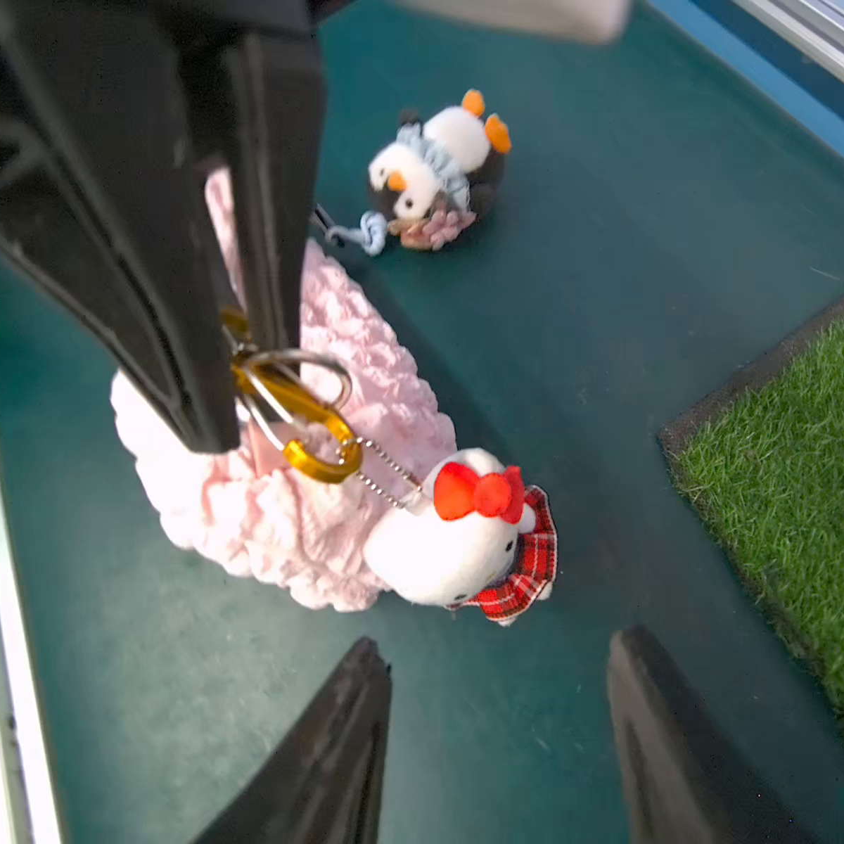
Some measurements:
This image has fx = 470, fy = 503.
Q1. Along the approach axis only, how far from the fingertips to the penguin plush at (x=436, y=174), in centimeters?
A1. 31.2

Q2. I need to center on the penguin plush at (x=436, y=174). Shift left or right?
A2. left

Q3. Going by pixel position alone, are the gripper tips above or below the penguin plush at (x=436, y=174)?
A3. below

